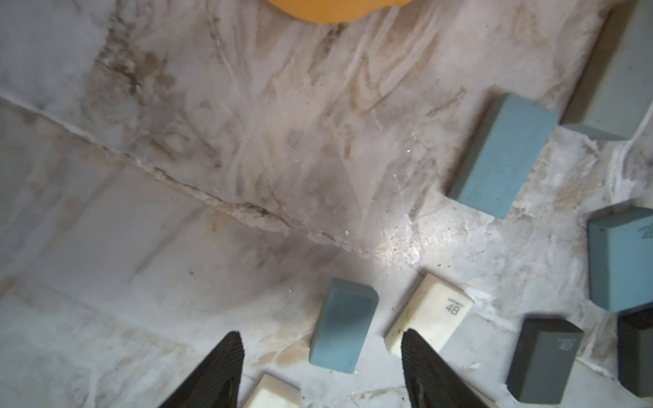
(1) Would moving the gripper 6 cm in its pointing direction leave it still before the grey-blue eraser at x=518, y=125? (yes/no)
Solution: No
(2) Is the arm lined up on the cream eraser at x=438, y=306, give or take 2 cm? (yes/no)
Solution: No
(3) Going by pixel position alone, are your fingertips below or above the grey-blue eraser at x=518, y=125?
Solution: Below
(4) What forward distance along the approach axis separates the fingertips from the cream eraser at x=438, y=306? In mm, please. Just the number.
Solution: 17
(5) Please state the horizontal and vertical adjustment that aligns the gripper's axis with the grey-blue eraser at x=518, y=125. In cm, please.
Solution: right 7.9, up 7.6
